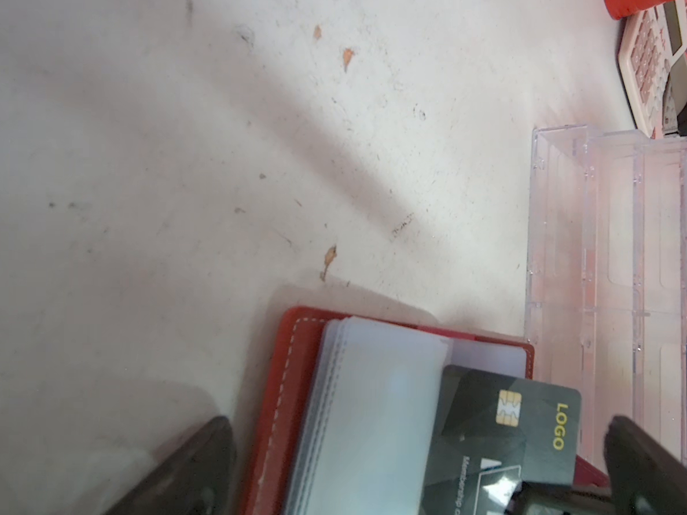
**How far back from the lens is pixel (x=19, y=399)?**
Around 8.6 cm.

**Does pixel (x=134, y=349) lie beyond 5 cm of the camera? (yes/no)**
Yes.

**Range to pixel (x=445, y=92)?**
Around 15.9 cm.

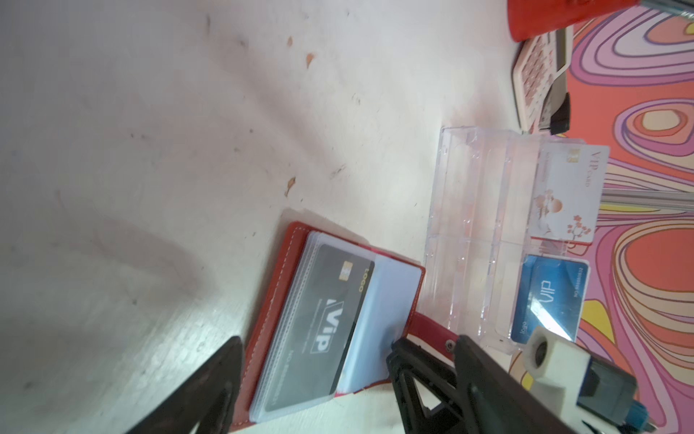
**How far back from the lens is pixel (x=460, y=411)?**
Around 16.5 cm.

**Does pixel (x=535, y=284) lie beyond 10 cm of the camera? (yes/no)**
Yes.

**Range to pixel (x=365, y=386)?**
Around 19.5 cm.

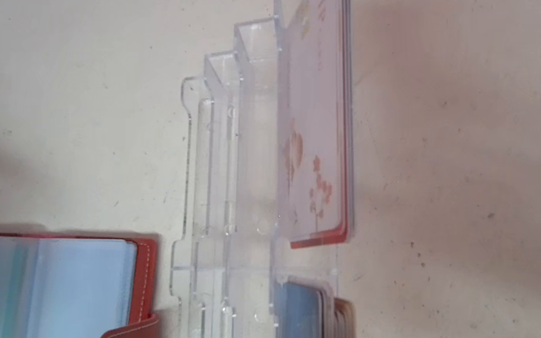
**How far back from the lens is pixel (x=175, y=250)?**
Around 24.7 cm.

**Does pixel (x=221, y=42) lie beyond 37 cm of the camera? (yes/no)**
No.

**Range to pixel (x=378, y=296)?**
Around 20.7 cm.

